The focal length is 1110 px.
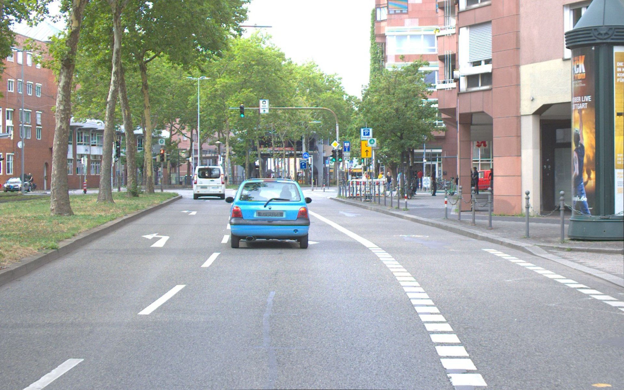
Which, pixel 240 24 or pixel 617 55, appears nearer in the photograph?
pixel 617 55

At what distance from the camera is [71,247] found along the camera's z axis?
19711mm

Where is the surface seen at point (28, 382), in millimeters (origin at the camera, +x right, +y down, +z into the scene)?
(-2028, 1372, 8026)

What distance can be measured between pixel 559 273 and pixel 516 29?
18858 mm

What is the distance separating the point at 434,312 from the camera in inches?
480

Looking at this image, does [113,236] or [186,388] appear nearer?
[186,388]

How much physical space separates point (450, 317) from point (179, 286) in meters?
4.32

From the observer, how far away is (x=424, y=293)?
46.4ft

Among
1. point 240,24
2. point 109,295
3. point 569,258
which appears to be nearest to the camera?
point 109,295

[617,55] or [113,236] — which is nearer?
[617,55]

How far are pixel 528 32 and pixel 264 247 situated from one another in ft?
50.6

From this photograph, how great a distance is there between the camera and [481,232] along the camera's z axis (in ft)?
90.5

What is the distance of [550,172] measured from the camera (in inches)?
1557

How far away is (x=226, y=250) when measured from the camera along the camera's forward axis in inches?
844

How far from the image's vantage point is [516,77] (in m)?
34.9

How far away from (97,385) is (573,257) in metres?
13.8

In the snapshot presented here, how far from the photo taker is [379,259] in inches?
761

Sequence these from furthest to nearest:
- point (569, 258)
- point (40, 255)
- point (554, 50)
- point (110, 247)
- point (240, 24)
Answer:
point (240, 24) → point (554, 50) → point (110, 247) → point (569, 258) → point (40, 255)

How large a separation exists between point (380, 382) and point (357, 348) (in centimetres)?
150

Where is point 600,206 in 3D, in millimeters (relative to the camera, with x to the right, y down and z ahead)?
(5941, 321, 22769)

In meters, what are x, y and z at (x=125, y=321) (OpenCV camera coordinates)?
(-1.88, 1.32, 11.31)

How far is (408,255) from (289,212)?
252cm

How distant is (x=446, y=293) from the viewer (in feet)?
46.6
